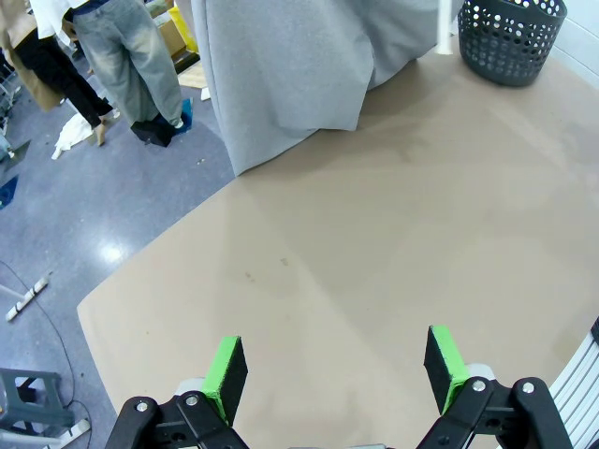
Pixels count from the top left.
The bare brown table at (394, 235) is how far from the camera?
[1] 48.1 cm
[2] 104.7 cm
1
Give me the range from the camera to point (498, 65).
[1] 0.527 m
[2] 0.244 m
1
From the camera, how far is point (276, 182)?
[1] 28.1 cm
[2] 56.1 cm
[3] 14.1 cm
2
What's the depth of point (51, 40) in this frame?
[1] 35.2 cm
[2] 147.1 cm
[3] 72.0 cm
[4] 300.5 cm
2
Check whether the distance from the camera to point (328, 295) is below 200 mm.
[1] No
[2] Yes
1
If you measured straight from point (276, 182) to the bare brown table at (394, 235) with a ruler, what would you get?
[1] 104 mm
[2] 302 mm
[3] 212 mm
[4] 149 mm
3
